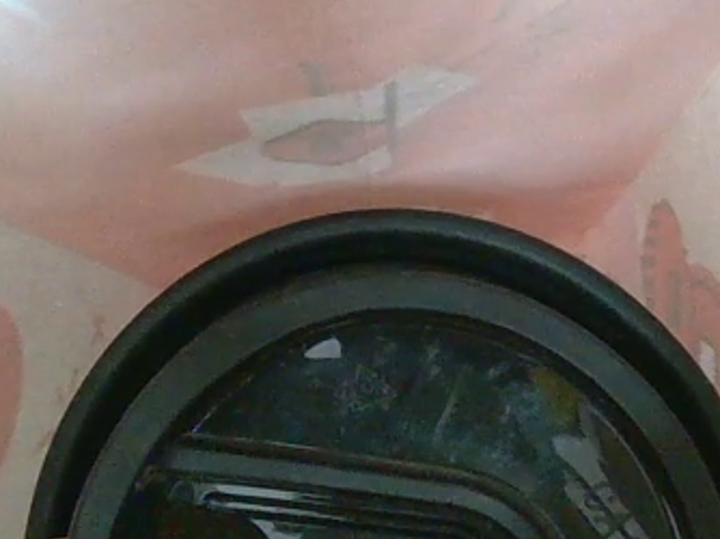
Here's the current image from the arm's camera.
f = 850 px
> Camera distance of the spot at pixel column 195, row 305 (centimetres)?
9.8cm, roughly.
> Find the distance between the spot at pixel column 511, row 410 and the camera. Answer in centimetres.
Somewhere near 8.9cm.
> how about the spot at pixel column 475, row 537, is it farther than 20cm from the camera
no
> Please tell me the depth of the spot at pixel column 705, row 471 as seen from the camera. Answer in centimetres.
Somewhere near 8.7cm.
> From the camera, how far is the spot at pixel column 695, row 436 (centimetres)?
I'd estimate 9.3cm.
